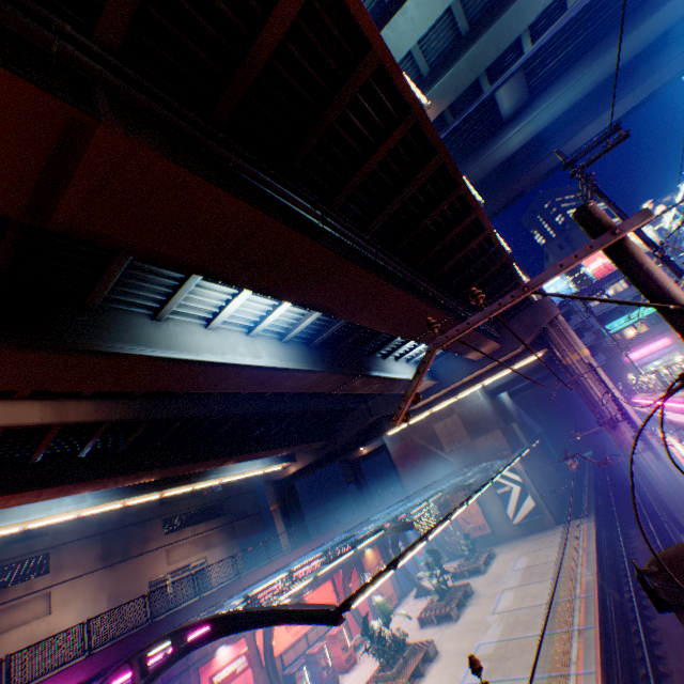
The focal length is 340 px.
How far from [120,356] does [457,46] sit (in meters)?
26.5

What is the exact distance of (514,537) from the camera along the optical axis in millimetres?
31516

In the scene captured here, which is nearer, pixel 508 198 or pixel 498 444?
pixel 498 444

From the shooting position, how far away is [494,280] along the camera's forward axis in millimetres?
18141

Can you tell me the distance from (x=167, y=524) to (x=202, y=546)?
4784 mm

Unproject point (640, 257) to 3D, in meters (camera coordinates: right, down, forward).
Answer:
(2.50, -0.71, 2.87)

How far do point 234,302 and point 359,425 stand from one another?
22.3m

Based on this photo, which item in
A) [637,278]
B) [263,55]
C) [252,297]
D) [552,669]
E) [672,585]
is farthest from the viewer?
[552,669]

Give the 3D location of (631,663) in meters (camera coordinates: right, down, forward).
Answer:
(11.91, 13.23, 14.09)

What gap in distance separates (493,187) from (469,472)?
1181 inches

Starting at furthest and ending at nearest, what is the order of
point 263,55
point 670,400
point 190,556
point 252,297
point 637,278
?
point 190,556 → point 670,400 → point 252,297 → point 263,55 → point 637,278

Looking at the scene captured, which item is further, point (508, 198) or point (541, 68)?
point (508, 198)

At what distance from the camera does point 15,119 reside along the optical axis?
414 centimetres

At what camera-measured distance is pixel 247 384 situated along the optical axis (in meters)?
13.6

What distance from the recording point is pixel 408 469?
125ft

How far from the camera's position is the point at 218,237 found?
6840 mm

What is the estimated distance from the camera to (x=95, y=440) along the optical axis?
1596 cm

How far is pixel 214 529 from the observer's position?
40.7 m

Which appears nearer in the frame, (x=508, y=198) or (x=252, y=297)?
(x=252, y=297)

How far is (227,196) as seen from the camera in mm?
6117

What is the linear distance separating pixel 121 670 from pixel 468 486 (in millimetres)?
17191

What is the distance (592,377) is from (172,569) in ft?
138

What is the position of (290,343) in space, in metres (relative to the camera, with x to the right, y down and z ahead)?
(-2.23, 0.07, 14.74)
